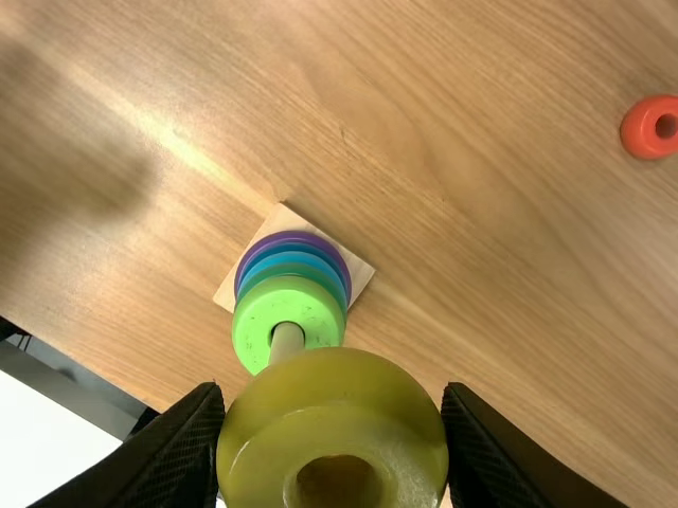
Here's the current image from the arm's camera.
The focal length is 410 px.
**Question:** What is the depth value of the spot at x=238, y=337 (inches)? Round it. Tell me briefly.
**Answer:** The range from the camera to the spot at x=238, y=337 is 7 inches.

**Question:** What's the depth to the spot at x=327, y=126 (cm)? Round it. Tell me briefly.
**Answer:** From the lens, the spot at x=327, y=126 is about 29 centimetres away.

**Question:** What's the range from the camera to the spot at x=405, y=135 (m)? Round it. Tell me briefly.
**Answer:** In this image, the depth of the spot at x=405, y=135 is roughly 0.29 metres.

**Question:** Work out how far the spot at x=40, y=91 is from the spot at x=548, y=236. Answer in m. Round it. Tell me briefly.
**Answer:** The distance of the spot at x=40, y=91 from the spot at x=548, y=236 is about 0.38 metres.

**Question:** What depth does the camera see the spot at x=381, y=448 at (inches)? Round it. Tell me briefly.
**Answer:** Seen from the camera, the spot at x=381, y=448 lies at a depth of 3 inches.

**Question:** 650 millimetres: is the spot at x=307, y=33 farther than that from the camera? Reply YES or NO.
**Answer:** NO

